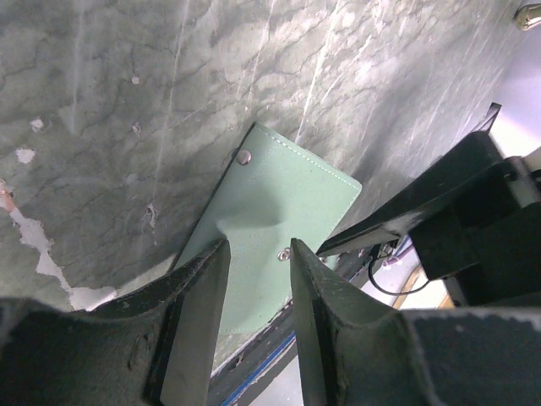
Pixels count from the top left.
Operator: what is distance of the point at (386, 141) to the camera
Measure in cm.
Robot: 26.5cm
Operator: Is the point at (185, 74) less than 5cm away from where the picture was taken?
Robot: no
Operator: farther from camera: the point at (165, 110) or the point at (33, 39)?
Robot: the point at (165, 110)
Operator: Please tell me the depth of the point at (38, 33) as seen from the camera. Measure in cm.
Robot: 7.6cm
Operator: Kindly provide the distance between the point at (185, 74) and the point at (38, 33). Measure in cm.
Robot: 4.2cm
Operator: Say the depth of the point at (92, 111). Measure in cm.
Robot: 9.2cm
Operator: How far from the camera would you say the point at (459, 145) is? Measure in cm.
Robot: 17.9cm
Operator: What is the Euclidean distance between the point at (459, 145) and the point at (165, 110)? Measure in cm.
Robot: 15.5cm
